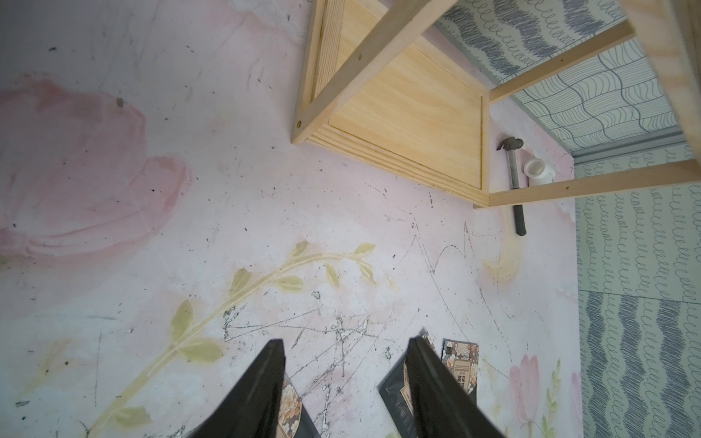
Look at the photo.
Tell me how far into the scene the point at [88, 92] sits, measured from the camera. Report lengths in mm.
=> Around 164 mm
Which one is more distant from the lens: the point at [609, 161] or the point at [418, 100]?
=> The point at [609, 161]
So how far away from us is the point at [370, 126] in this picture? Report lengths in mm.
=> Around 264 mm
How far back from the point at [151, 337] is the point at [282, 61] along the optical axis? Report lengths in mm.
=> Around 70 mm
